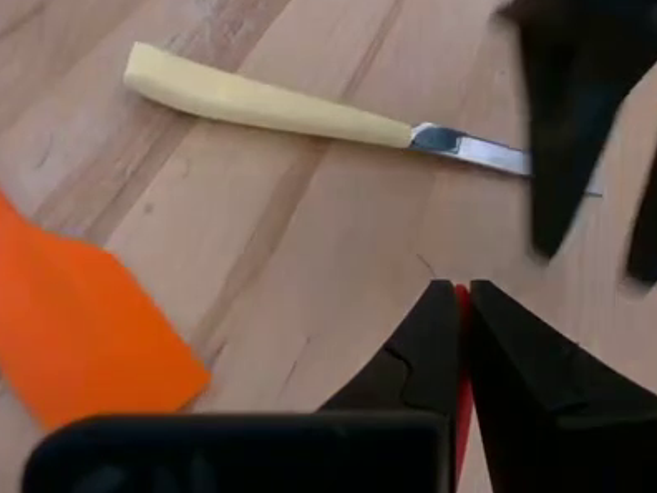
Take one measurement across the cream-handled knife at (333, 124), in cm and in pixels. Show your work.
Actual size ≈ 16.1 cm
Endpoints: (126, 67), (510, 174)
Apparent size = √((510 - 126)² + (174 - 67)²) = 399 px
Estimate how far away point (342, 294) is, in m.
0.188
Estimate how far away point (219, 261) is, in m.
0.177
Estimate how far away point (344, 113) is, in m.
0.216
